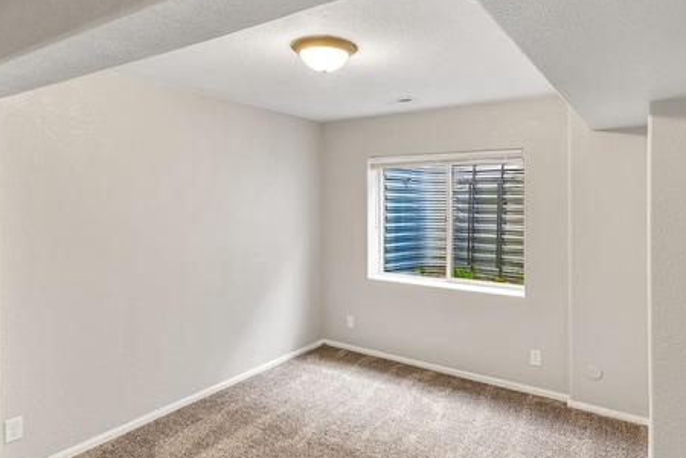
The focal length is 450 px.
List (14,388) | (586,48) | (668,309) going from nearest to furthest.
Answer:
(586,48) < (668,309) < (14,388)

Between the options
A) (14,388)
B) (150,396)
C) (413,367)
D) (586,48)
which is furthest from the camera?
(413,367)

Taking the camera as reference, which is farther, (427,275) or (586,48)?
(427,275)

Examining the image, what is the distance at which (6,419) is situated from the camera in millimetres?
2638

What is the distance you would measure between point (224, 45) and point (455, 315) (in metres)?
2.84

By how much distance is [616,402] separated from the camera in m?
3.16

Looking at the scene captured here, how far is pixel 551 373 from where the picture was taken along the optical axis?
350 centimetres

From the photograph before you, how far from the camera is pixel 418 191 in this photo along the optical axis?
4.51 m

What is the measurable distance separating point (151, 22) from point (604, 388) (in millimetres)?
3536

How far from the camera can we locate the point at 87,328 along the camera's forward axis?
2.96m

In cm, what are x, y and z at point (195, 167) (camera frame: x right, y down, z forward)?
(-111, -48, 353)

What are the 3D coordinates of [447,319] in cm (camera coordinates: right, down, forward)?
(94, 80, 403)

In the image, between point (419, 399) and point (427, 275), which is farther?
point (427, 275)

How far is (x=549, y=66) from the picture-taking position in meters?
1.59

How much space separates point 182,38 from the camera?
146cm

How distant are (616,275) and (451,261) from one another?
1.45 metres

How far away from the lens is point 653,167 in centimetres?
213

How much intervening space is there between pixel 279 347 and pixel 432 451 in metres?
1.91

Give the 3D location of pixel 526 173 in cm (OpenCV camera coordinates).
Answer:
(148, -45, 354)

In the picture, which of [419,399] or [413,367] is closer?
[419,399]

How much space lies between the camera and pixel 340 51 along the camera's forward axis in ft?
7.28

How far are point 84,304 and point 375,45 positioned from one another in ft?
7.66

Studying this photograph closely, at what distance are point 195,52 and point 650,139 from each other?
2428mm
